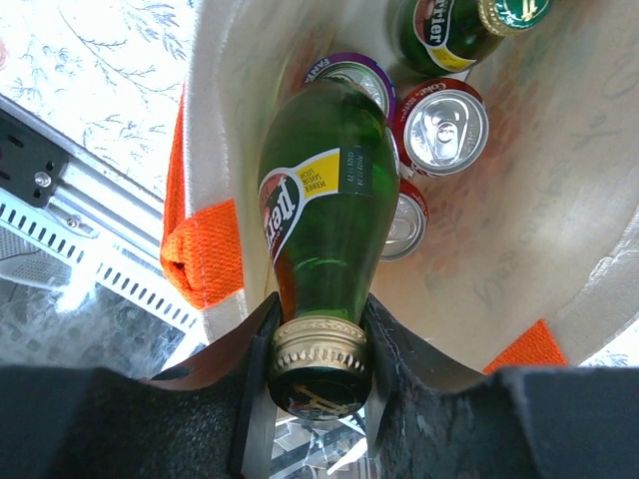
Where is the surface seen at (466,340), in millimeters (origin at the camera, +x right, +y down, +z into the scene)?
(82, 55, 221)

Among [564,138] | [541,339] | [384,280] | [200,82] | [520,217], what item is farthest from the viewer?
[384,280]

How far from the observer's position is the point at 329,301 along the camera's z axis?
113 mm

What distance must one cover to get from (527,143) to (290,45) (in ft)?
0.51

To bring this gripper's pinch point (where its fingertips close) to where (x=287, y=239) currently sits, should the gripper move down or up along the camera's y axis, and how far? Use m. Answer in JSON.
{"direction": "up", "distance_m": 0.020}

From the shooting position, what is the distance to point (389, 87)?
24.9cm

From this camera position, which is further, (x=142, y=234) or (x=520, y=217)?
(x=142, y=234)

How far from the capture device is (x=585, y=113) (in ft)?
0.64

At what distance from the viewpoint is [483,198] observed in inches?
10.66

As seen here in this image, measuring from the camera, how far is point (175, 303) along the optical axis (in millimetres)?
451

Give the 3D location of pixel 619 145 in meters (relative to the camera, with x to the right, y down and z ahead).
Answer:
(0.130, -0.043, 0.169)

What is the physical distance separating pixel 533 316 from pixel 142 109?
360 millimetres

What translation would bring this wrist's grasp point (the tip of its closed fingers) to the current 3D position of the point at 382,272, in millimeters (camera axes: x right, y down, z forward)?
(50, 5, 175)

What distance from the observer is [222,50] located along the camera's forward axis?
11.9 cm

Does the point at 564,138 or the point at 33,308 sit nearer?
the point at 564,138

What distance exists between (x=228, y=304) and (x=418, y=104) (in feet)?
0.58

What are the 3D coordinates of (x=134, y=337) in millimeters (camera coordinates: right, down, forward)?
(-230, 114, 473)

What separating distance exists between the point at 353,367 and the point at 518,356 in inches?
4.96

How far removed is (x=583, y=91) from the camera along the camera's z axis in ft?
0.65

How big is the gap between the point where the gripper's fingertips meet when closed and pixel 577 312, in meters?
0.12

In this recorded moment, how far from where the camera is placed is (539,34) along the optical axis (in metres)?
0.26

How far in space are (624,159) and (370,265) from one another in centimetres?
12.7

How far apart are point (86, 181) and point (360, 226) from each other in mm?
370

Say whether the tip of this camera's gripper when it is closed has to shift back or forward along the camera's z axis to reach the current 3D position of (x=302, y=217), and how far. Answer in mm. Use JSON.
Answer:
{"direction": "back", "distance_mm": 24}

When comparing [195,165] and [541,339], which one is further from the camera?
[541,339]

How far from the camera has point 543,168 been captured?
21.7 centimetres

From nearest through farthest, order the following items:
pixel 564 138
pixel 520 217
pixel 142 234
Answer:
pixel 564 138, pixel 520 217, pixel 142 234
